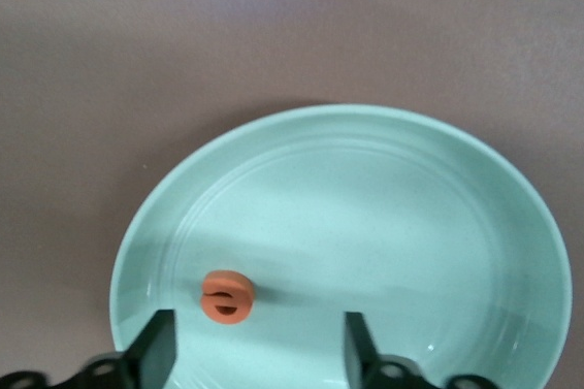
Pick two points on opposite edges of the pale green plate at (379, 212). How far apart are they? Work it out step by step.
Actual size ≈ 18.5 cm
Edge pixels: (112, 291), (562, 241)
Size in the image = √((562 − 112)² + (291 − 241)²) = 453 px
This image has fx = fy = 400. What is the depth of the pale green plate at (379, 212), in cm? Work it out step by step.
Distance = focal length × actual size ÷ size in the image = 400 × 18.5 ÷ 453 = 16.3 cm
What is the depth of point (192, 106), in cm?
17.1
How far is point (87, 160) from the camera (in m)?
0.178
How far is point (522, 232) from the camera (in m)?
0.167
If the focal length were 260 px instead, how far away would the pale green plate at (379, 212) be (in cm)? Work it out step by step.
Distance = focal length × actual size ÷ size in the image = 260 × 18.5 ÷ 453 = 10.6 cm
